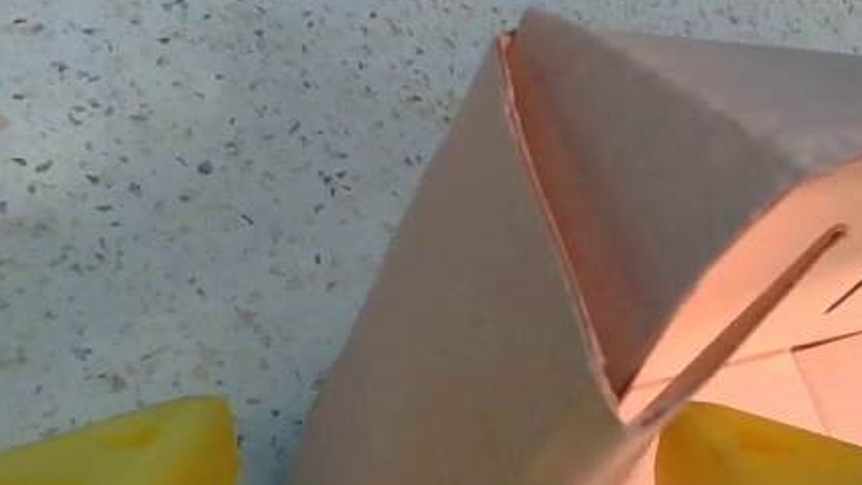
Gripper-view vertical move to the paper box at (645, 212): Up.
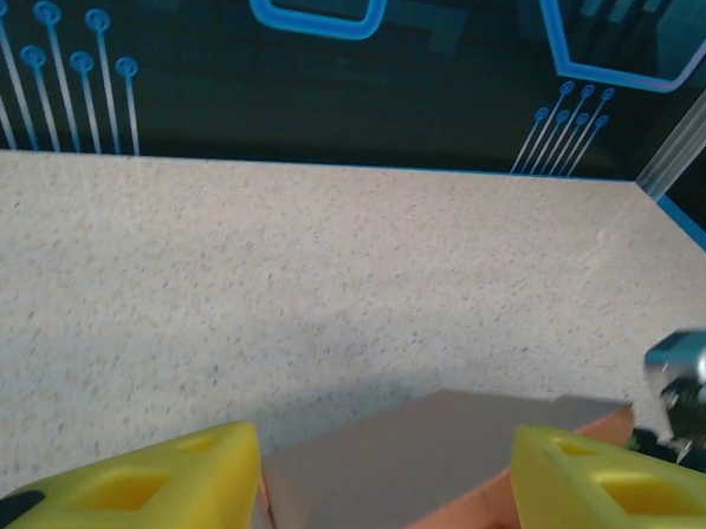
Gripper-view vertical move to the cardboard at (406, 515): Down.
